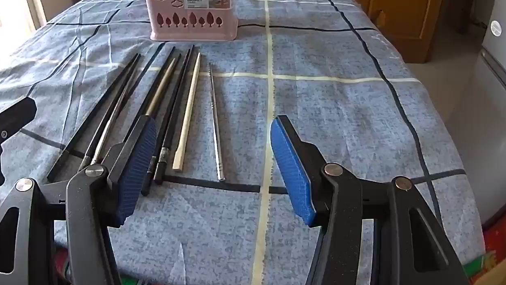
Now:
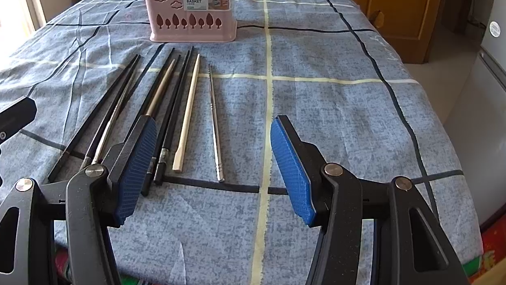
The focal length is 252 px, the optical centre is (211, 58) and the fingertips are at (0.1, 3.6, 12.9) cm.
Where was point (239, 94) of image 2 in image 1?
[240, 93]
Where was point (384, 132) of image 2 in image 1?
[386, 131]
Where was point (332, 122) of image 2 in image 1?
[334, 120]
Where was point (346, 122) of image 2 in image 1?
[348, 121]
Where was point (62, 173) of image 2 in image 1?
[61, 172]
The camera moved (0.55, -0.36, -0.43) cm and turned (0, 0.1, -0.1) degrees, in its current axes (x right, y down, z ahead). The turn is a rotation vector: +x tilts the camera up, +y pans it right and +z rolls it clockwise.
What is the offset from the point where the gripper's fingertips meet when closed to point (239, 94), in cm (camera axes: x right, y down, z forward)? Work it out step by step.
Match in image 1: (240, 93)
Lens distortion: small
With the camera's turn undone = (240, 93) rotated by (0, -0.1, 0.1) degrees = (239, 93)
Disparity in y = 93 − 94 = -1 px, too small to triangulate
Depth ≈ 28.8 cm
Right of the camera = (x − centre x) × depth / focal length = (239 − 211) × 28.8 / 252 = 3.2 cm
Down from the camera = (y − centre y) × depth / focal length = (94 − 58) × 28.8 / 252 = 4.1 cm
Offset = (right, down, depth) − fingertips = (3.2, 4.1, 28.8) − (0.1, 3.6, 12.9) = (3.1, 0.5, 15.9) cm
Between the fingers? no
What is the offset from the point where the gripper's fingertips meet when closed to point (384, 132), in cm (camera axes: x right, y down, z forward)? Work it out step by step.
Match in image 1: (386, 131)
Lens distortion: too large to triangulate
Depth ≈ 21.1 cm
Right of the camera ≈ 18.3 cm
Down from the camera ≈ 7.9 cm
Offset = (right, down, depth) − fingertips = (18.3, 7.9, 21.1) − (0.1, 3.6, 12.9) = (18.2, 4.3, 8.2) cm
Between the fingers? no
